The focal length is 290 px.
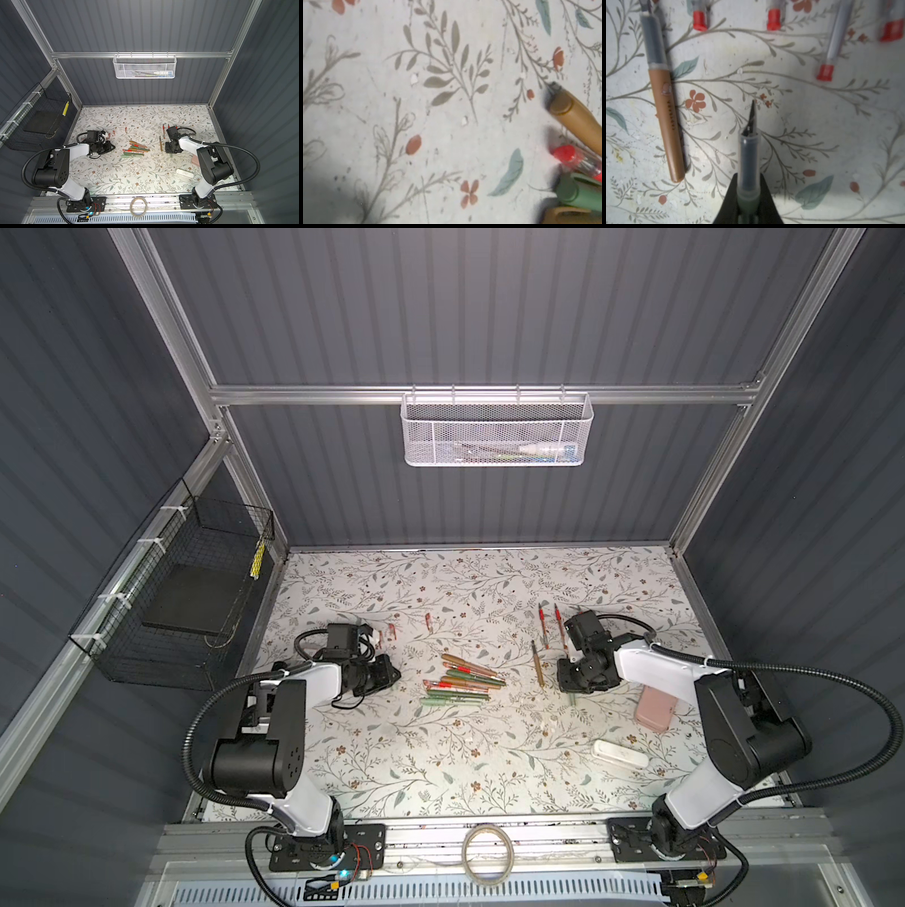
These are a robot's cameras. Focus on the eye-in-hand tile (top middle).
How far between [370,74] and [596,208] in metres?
0.161

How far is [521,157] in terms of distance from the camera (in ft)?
0.514

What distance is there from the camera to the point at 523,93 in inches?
6.05

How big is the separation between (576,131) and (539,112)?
0.024m

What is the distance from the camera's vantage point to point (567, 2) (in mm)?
176

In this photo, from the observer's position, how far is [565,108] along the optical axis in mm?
161

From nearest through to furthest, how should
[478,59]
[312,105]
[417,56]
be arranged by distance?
1. [312,105]
2. [417,56]
3. [478,59]

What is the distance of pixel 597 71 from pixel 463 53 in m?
0.120

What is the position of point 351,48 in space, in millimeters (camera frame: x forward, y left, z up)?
(86, 32, 19)

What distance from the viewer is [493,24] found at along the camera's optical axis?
0.134 metres

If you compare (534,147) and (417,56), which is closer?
(417,56)

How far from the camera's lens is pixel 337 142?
0.278ft

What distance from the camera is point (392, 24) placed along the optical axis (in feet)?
0.314

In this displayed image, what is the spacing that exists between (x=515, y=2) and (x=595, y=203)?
0.382ft

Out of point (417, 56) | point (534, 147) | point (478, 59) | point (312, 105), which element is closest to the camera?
point (312, 105)

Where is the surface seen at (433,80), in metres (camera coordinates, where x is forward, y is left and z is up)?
(0.111, 0.008, 0.011)

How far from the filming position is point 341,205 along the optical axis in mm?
88

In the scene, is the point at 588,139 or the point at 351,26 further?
the point at 588,139

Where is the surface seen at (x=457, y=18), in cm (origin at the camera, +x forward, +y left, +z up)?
(11.7, -0.1, 3.5)

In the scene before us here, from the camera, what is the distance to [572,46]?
184 millimetres

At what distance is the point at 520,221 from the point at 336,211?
103 millimetres

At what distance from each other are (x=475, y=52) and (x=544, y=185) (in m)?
0.086

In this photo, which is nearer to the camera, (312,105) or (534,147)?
(312,105)
